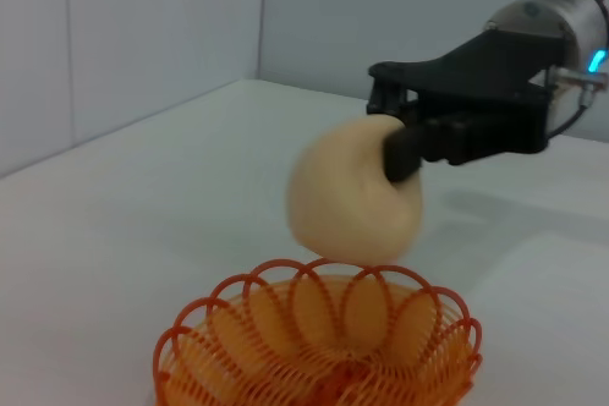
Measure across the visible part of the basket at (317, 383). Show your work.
True size ≈ 14.2 cm
Edge pixels: (153, 379), (473, 379)
Apparent size = 473 − 153 = 320 px
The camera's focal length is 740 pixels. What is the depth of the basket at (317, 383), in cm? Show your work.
Depth = focal length × true size / apparent size = 740 × 14.2 / 320 = 32.8 cm
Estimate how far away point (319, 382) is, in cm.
36.5
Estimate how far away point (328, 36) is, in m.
0.947
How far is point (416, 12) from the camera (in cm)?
90.1
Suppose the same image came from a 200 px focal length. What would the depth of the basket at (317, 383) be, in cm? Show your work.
Depth = focal length × true size / apparent size = 200 × 14.2 / 320 = 8.9 cm
